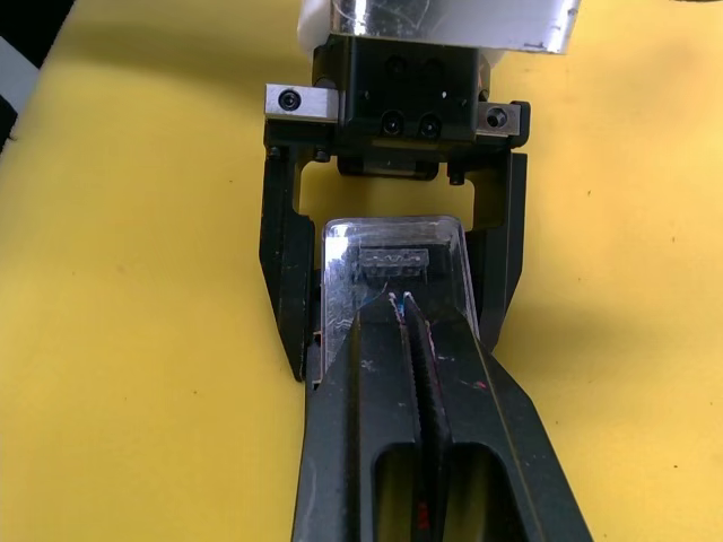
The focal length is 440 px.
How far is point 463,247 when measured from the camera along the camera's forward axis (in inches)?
5.02

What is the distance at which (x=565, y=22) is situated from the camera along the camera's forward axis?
8.3cm

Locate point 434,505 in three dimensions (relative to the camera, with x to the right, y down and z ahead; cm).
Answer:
(1.0, 3.3, 6.1)

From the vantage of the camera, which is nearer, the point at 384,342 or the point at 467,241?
the point at 384,342

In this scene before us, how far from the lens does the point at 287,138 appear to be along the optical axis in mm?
123

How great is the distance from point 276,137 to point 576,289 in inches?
4.37

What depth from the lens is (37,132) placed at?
0.569ft

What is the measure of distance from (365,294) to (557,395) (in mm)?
71

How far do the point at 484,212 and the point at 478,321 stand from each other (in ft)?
0.116

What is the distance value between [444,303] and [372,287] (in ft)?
0.068

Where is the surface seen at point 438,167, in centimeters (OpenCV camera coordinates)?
(2.7, -3.6, 15.7)

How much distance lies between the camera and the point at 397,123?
4.43 inches

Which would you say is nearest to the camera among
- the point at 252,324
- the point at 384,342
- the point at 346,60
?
the point at 384,342

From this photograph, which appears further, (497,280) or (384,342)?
(497,280)

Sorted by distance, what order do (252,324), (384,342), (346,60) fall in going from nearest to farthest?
(384,342) → (346,60) → (252,324)

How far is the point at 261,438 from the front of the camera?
0.429 ft

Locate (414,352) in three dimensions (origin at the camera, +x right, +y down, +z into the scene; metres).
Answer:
(0.008, 0.014, 0.073)

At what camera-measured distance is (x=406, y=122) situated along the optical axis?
112 millimetres

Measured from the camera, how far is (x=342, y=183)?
167 mm

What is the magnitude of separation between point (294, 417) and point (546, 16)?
12.0 cm

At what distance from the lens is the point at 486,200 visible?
5.45 inches

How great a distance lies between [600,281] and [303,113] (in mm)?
114

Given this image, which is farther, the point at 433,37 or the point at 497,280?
the point at 497,280
